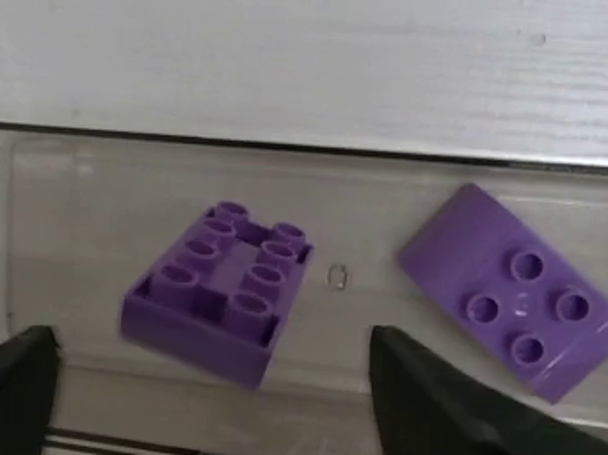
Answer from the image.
Tell me how much farther the gripper must advance to line up with the purple brick seen at <477, 262>. Use centimetres. Leave out the unit.
4
Relative to the gripper, how far over to the left or right is the purple brick seen at <477, 262>, in centimetres?
7 right
